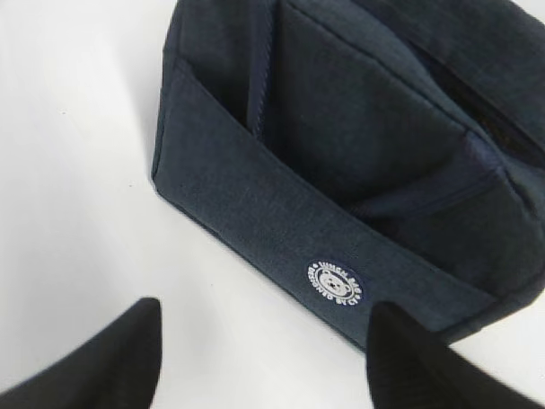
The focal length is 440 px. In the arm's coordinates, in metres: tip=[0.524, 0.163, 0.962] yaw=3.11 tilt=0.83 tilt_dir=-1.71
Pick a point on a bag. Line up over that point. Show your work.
Bag: pixel (356, 143)
Spot straight below the gripper: (225, 381)
Gap right in the picture ≈ 0.048 m
Gap up in the picture ≈ 0.094 m
Picture right, in the arm's axes = (cos(yaw), sin(yaw)) = (cos(3.11), sin(3.11)) = (-1.000, 0.032)
Picture up, in the arm's axes = (-sin(yaw), cos(yaw)) = (-0.032, -1.000)
Move = gap right * picture right + gap up * picture up = 0.048 * (-1.000, 0.032) + 0.094 * (-0.032, -1.000) = (-0.051, -0.092) m
New position = tip + move = (0.524, 0.163) + (-0.051, -0.092) = (0.473, 0.071) m
Length of the move = sqrt((-0.051)^2 + (-0.092)^2) = 0.105 m
Lined up before moving (within 0.02 m)? 0.105 >= 0.02, so no
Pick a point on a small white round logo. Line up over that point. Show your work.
Small white round logo: pixel (332, 280)
Spot straight below the gripper: (225, 381)
Gap right in the picture ≈ 0.057 m
Gap up in the picture ≈ 0.052 m
Picture right, in the arm's axes = (cos(yaw), sin(yaw)) = (cos(3.11), sin(3.11)) = (-1.000, 0.032)
Picture up, in the arm's axes = (-sin(yaw), cos(yaw)) = (-0.032, -1.000)
Move = gap right * picture right + gap up * picture up = 0.057 * (-1.000, 0.032) + 0.052 * (-0.032, -1.000) = (-0.059, -0.050) m
New position = tip + move = (0.524, 0.163) + (-0.059, -0.050) = (0.465, 0.113) m
Length of the move = sqrt((-0.059)^2 + (-0.050)^2) = 0.077 m
Lined up before moving (within 0.02 m)? 0.077 >= 0.02, so no
